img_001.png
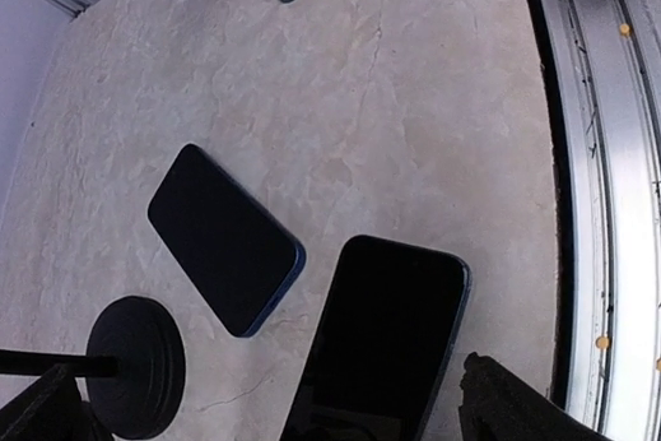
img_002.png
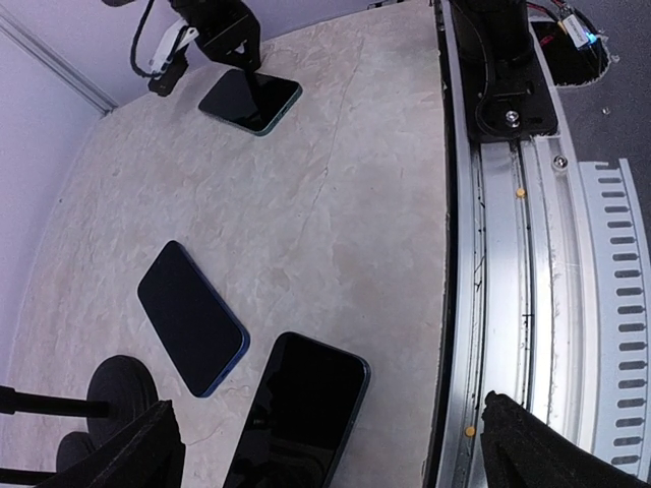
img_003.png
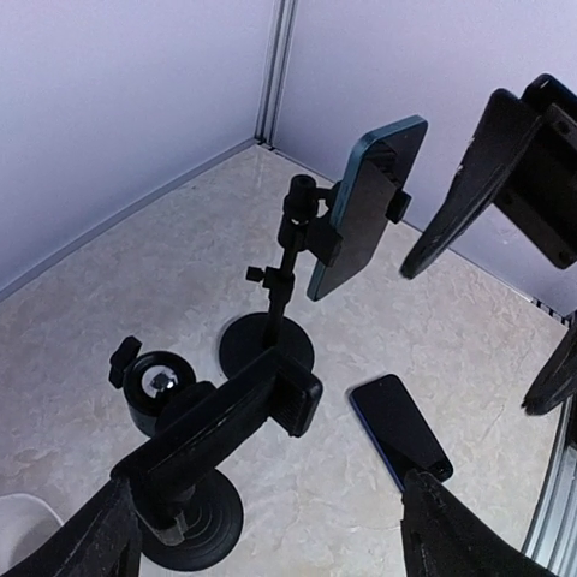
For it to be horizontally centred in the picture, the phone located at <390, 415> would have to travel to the left.
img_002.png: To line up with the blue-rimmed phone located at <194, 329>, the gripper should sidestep left.
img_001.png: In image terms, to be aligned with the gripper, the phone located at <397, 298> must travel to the left.
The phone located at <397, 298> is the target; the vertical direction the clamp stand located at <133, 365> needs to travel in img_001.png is up.
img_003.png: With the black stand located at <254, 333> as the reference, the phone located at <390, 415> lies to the right in the picture.
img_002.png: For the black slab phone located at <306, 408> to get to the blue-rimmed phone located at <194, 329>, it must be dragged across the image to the left.
